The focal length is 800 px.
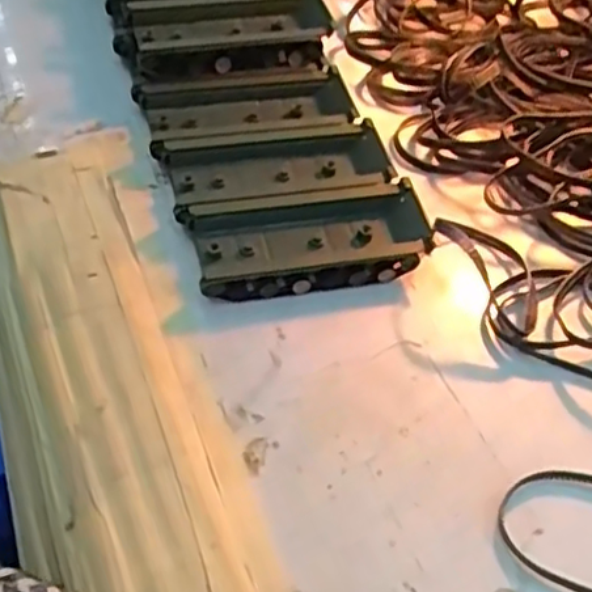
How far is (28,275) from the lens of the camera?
32.6 centimetres

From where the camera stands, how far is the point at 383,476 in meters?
0.281

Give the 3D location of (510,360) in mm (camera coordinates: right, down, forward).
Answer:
(86, 26, 318)

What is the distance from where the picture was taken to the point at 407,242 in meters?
0.335

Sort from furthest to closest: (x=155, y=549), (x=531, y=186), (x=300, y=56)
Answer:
(x=300, y=56) → (x=531, y=186) → (x=155, y=549)

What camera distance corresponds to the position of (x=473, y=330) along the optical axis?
0.325m

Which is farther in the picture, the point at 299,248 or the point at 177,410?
the point at 299,248

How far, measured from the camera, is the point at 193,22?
0.411 metres

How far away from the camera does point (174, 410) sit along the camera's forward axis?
285mm

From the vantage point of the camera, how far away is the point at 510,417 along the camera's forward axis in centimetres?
30.3

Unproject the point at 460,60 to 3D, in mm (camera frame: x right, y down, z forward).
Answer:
(84, -120, 414)

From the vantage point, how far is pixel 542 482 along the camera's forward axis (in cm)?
27.9

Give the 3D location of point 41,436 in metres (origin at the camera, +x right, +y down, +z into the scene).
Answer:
(-0.090, 0.050, 0.280)

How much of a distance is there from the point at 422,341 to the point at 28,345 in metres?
0.154

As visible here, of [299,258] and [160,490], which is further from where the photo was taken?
[299,258]

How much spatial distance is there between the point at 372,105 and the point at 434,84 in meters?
0.034

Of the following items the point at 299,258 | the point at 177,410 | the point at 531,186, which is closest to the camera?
the point at 177,410

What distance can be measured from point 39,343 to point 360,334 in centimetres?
12.5

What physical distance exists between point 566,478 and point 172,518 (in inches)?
5.48

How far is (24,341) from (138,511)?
3.53 inches

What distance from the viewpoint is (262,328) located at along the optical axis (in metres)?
0.319

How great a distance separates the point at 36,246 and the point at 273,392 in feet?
0.399

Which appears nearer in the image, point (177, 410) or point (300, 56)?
point (177, 410)
